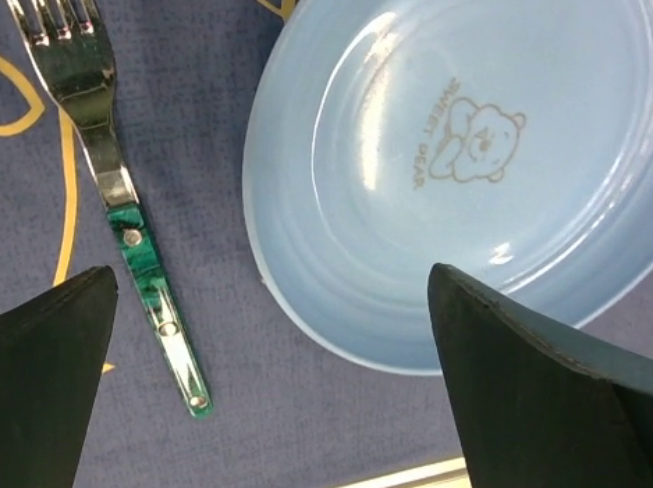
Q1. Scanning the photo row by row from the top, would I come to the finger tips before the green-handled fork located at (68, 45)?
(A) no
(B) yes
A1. A

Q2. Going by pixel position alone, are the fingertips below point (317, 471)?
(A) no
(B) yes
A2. A

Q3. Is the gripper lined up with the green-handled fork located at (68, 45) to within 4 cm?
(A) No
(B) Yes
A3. A

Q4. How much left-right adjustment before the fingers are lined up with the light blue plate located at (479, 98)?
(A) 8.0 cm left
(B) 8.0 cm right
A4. B

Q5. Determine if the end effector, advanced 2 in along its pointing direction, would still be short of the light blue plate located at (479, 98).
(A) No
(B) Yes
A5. B

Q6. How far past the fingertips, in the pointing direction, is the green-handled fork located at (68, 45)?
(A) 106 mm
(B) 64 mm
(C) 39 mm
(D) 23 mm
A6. B

